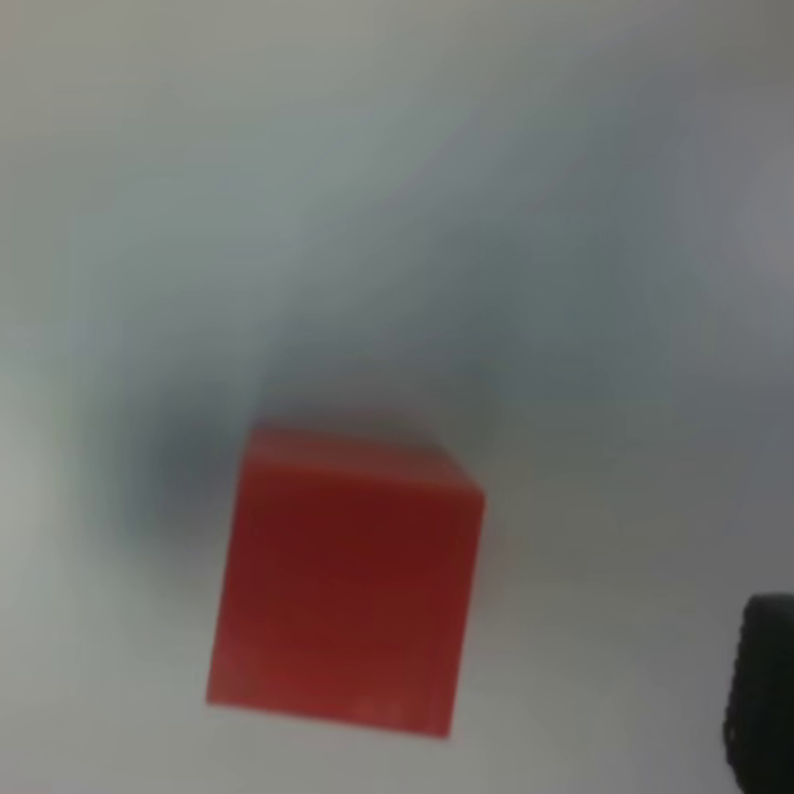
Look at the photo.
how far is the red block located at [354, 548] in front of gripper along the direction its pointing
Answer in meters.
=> 0.038
